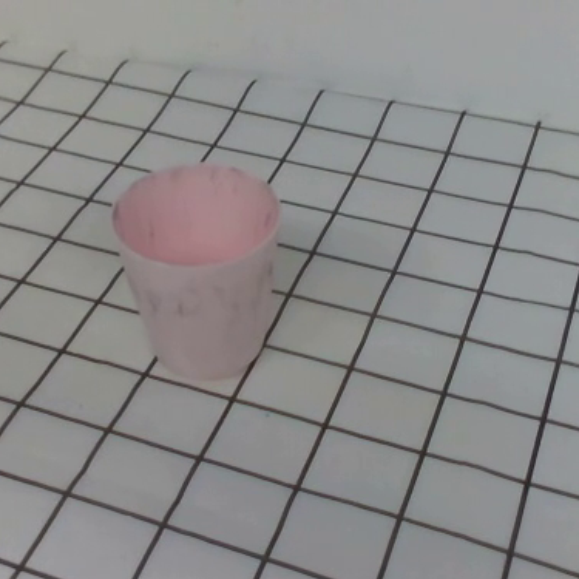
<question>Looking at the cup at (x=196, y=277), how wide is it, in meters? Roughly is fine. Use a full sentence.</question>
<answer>The width of the cup at (x=196, y=277) is 0.07 m.</answer>
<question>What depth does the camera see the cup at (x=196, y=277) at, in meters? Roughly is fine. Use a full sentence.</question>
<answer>The distance from the camera to the cup at (x=196, y=277) is 0.42 m.</answer>
